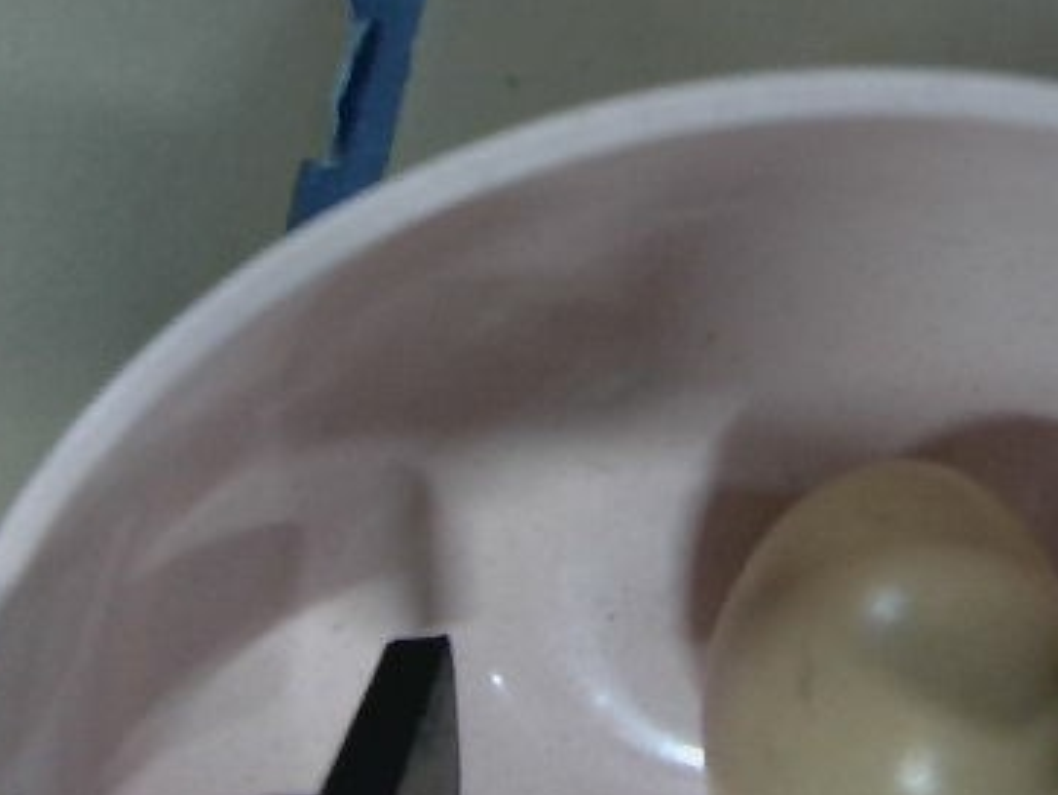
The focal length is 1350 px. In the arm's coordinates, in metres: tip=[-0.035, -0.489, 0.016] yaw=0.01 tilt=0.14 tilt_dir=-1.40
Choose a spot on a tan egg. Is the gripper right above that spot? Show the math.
Tan egg: at (895, 676)
Where the gripper would land: (773, 694)
Gap right in the image ≈ 0.011 m
Gap up in the image ≈ 0.014 m
Image right, in the arm's axes = (cos(yaw), sin(yaw)) = (cos(0.01), sin(0.01)) = (1.000, 0.010)
Image up, in the arm's axes = (-sin(yaw), cos(yaw)) = (-0.010, 1.000)
Move = gap right × image right + gap up × image up = 0.011 × (1.000, 0.010) + 0.014 × (-0.010, 1.000) = (0.011, 0.014) m
New position = tip + move = (-0.035, -0.489) + (0.011, 0.014) = (-0.024, -0.475) m
Length of the move = √(0.011² + 0.014²) = 0.018 m
Lined up (within 0.02 m)? 0.018 < 0.02, so yes
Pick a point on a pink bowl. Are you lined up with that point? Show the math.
Pink bowl: at (314, 384)
Where the gripper would land: (773, 694)
Gap right in the image ≈ -0.052 m
Gap up in the image ≈ 0.039 m
Image right, in the arm's axes = (cos(yaw), sin(yaw)) = (cos(0.01), sin(0.01)) = (1.000, 0.010)
Image up, in the arm's axes = (-sin(yaw), cos(yaw)) = (-0.010, 1.000)
Move = gap right × image right + gap up × image up = -0.052 × (1.000, 0.010) + 0.039 × (-0.010, 1.000) = (-0.052, 0.038) m
New position = tip + move = (-0.035, -0.489) + (-0.052, 0.038) = (-0.087, -0.451) m
Length of the move = √((-0.052)² + 0.038²) = 0.064 m
Lined up (within 0.02 m)? 0.064 ≥ 0.02, so no
